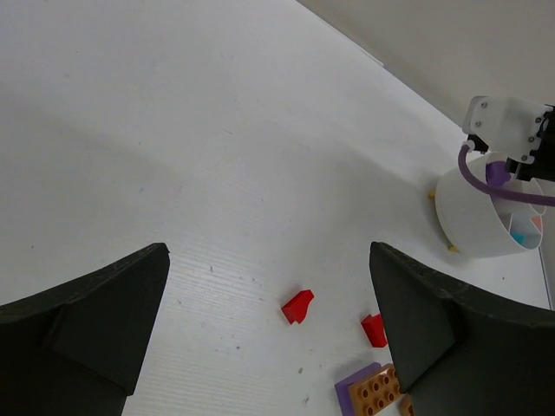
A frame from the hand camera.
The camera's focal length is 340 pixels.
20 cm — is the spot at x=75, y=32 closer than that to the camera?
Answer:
Nope
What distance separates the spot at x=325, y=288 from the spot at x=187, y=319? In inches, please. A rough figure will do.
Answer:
6 in
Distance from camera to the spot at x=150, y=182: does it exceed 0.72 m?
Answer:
Nope
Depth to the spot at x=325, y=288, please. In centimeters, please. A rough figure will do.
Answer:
37 cm
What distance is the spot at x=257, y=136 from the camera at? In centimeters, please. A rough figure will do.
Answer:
38 cm
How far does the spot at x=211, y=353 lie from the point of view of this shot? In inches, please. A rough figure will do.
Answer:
11 in
